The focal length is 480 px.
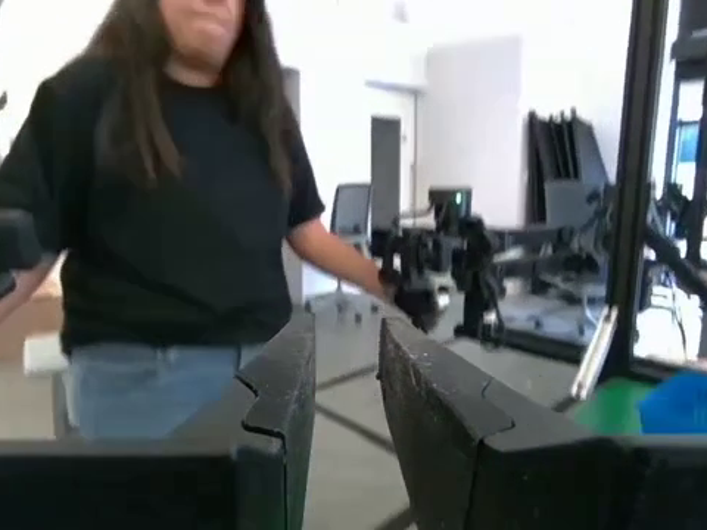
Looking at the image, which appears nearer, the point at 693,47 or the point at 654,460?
the point at 654,460

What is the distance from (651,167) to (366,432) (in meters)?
1.857

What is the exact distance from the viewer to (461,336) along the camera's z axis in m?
0.945

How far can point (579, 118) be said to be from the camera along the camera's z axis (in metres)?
4.333

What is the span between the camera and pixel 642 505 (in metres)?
0.037

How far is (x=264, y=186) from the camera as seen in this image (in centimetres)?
71.9

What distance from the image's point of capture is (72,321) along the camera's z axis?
65.1 cm

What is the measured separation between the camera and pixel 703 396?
1.969 feet

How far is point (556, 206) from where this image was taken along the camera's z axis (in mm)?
3414

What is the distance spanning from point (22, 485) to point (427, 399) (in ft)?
0.186

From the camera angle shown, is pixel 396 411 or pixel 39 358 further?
pixel 39 358

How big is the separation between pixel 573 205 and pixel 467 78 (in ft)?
6.727

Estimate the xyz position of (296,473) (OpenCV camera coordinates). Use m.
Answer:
(-0.009, 0.031, 0.071)

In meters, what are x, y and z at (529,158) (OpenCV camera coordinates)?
(1.625, -0.994, 4.582)

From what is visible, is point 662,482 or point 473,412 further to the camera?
point 473,412

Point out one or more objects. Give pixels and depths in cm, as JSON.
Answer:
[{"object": "black shirt", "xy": [176, 206], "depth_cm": 63.9}]

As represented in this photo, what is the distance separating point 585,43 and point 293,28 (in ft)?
8.396

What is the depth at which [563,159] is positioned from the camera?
4.377 m
